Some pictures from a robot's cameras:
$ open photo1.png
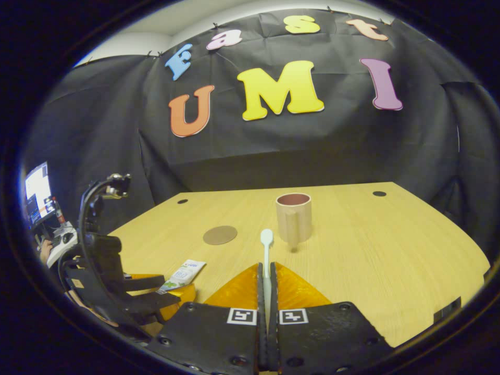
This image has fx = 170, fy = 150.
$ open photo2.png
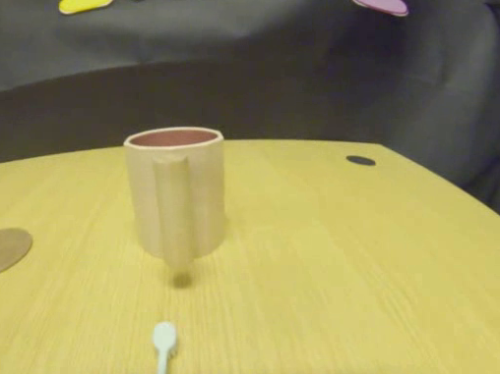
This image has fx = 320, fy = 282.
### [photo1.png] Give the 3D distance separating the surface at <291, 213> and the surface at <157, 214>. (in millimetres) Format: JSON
{"value_mm": 633}

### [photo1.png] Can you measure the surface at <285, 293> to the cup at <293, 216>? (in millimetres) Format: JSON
{"value_mm": 206}

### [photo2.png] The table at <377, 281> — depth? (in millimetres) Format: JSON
{"value_mm": 229}

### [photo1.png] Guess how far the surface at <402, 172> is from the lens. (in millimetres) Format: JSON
{"value_mm": 489}

